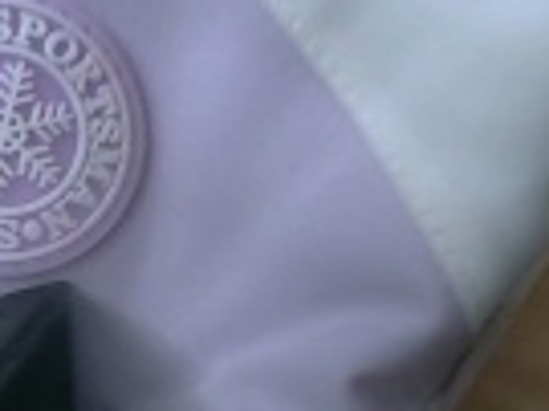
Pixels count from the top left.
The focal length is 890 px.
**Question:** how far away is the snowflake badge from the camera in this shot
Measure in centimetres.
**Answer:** 10.4 cm

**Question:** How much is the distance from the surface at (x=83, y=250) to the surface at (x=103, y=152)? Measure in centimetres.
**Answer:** 1.1 cm

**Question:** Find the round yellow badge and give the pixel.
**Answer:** not in frame

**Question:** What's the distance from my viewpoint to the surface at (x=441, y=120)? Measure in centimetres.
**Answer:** 9.9 cm

